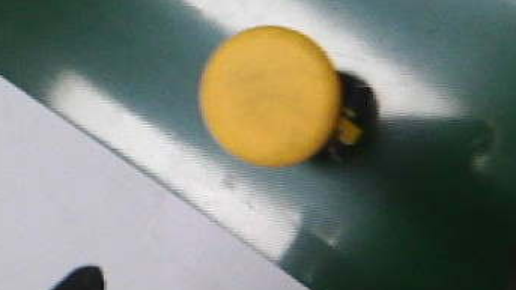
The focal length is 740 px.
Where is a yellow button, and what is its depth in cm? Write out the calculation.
Location: (271, 84)
Edge pixels: (200, 96), (340, 96)
Apparent size = 340 − 200 = 140 px
True size ≈ 3.3 cm
Depth = focal length × true size ÷ apparent size = 740 × 3.3 ÷ 140 = 17.4 cm
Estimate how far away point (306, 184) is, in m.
0.266
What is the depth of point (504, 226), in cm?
25.3
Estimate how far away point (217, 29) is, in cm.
27.4
